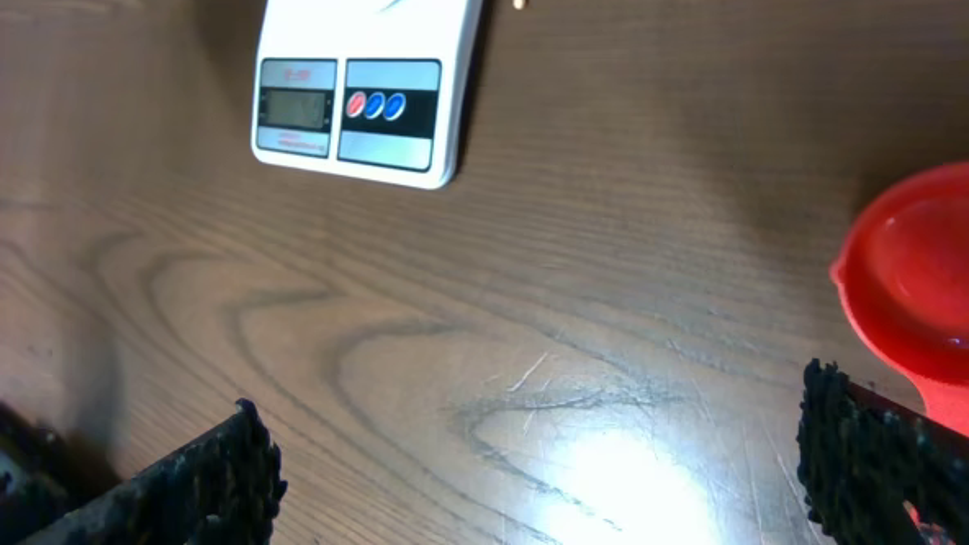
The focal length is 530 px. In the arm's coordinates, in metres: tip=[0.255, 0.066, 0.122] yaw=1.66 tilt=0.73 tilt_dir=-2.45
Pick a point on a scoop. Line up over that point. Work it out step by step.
Scoop: pixel (940, 267)
Where the gripper would land: (672, 381)
Gap right in the image ≈ 0.088 m
Gap up in the image ≈ 0.040 m
Image right, in the arm's axes = (cos(yaw), sin(yaw)) = (cos(1.66), sin(1.66)) = (-0.089, 0.996)
Image up, in the arm's axes = (-sin(yaw), cos(yaw)) = (-0.996, -0.089)
Move = gap right × image right + gap up × image up = 0.088 × (-0.089, 0.996) + 0.040 × (-0.996, -0.089) = (-0.048, 0.084) m
Target = tip + move = (0.255, 0.066) + (-0.048, 0.084) = (0.207, 0.150) m
Distance to move = √((-0.048)² + 0.084²) = 0.097 m
Lined up already (within 0.02 m)? 0.097 ≥ 0.02, so no
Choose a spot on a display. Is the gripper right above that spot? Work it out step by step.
Display: pixel (297, 105)
Where the gripper would land: (672, 381)
Gap right in the image ≈ -0.203 m
Gap up in the image ≈ 0.149 m
Image right, in the arm's axes = (cos(yaw), sin(yaw)) = (cos(1.66), sin(1.66)) = (-0.089, 0.996)
Image up, in the arm's axes = (-sin(yaw), cos(yaw)) = (-0.996, -0.089)
Move = gap right × image right + gap up × image up = -0.203 × (-0.089, 0.996) + 0.149 × (-0.996, -0.089) = (-0.130, -0.215) m
Target = tip + move = (0.255, 0.066) + (-0.130, -0.215) = (0.125, -0.149) m
Distance to move = √((-0.130)² + (-0.215)²) = 0.251 m
Lined up (within 0.02 m)? 0.251 ≥ 0.02, so no
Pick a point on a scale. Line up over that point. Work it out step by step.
Scale: pixel (372, 15)
Where the gripper would land: (672, 381)
Gap right in the image ≈ -0.139 m
Gap up in the image ≈ 0.182 m
Image right, in the arm's axes = (cos(yaw), sin(yaw)) = (cos(1.66), sin(1.66)) = (-0.089, 0.996)
Image up, in the arm's axes = (-sin(yaw), cos(yaw)) = (-0.996, -0.089)
Move = gap right × image right + gap up × image up = -0.139 × (-0.089, 0.996) + 0.182 × (-0.996, -0.089) = (-0.169, -0.155) m
Target = tip + move = (0.255, 0.066) + (-0.169, -0.155) = (0.086, -0.089) m
Distance to move = √((-0.169)² + (-0.155)²) = 0.229 m
Lined up already (within 0.02 m)? 0.229 ≥ 0.02, so no
